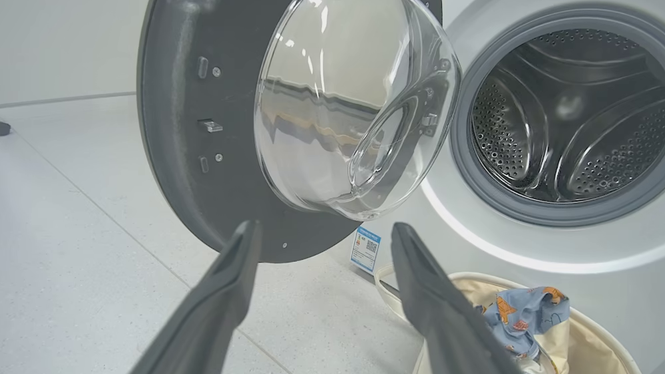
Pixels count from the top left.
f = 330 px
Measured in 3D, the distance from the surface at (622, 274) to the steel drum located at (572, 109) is 411 millimetres.
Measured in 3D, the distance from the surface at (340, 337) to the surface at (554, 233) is 465 millimetres.
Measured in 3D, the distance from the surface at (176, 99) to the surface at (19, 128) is 1859 millimetres.
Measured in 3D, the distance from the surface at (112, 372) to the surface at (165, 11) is 631 millimetres.
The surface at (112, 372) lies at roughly 573 millimetres from the camera.
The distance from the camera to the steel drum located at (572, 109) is 738 millimetres.
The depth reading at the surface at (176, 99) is 256 millimetres.
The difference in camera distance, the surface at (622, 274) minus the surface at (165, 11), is 251 millimetres.
